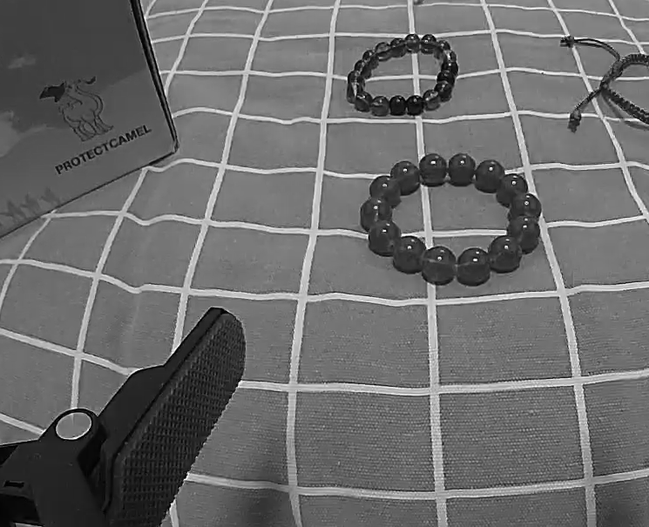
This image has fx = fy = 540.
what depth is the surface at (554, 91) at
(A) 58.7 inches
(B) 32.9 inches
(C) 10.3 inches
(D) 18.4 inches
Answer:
C
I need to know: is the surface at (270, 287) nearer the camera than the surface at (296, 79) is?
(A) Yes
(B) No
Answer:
A
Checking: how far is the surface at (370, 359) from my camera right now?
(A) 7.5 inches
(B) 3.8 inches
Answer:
A
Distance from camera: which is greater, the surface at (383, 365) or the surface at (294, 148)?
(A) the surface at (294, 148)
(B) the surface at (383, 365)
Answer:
A
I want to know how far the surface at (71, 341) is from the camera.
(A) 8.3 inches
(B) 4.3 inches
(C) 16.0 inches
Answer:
A
